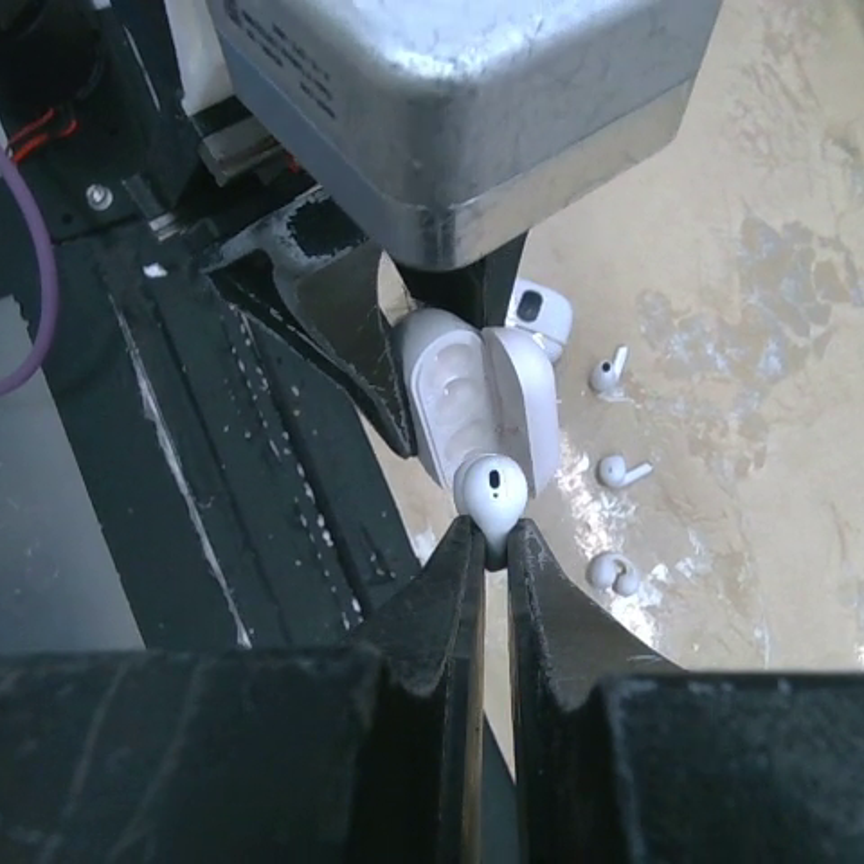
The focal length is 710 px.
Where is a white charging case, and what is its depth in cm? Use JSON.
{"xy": [483, 395], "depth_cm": 19.5}
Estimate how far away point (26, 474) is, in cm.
37.8
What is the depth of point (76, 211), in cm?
39.4
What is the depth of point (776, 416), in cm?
42.3
